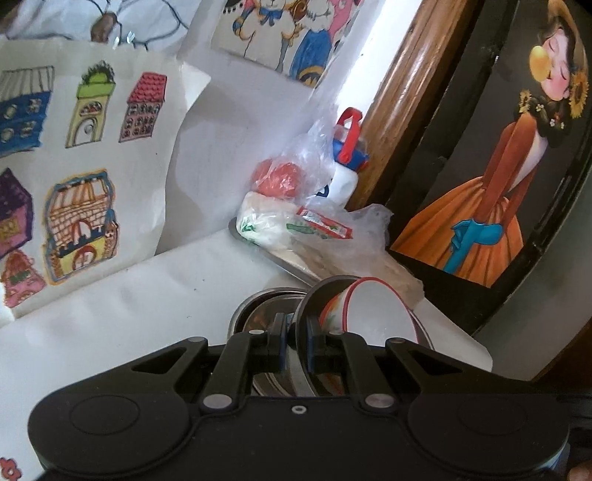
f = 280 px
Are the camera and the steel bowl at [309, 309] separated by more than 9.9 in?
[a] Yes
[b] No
b
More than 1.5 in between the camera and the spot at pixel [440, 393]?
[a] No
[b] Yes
b
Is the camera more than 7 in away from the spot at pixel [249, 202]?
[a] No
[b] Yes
b
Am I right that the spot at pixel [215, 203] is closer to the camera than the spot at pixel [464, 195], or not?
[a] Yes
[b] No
a
